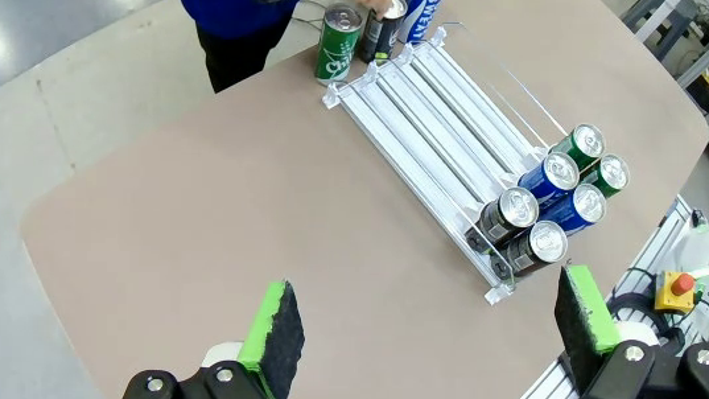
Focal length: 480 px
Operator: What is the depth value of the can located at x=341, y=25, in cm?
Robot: ~61 cm
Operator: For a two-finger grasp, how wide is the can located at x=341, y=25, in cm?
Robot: ~5 cm
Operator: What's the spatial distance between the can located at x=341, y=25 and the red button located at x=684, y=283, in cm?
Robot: ~77 cm
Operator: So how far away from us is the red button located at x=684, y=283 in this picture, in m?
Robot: ~0.78 m
